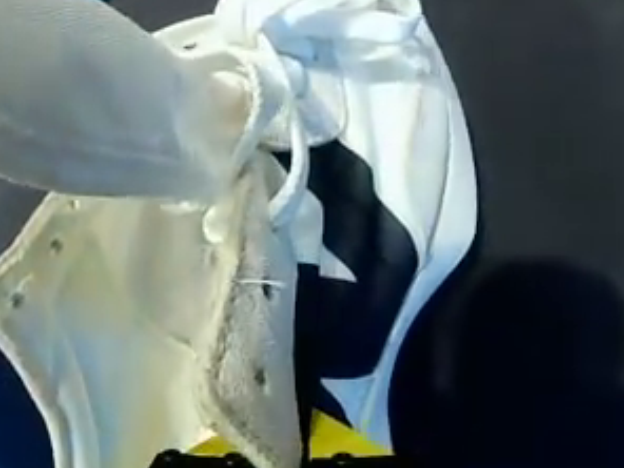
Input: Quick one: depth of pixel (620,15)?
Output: 16.6cm.
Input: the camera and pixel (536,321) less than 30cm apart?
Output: Yes.
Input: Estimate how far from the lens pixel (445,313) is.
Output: 17.2cm.
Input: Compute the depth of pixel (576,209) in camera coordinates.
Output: 16.1cm.
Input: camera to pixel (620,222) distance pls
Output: 15.3cm.
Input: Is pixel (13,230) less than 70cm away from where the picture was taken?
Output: Yes.
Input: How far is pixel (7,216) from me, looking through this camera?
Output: 29.3cm.
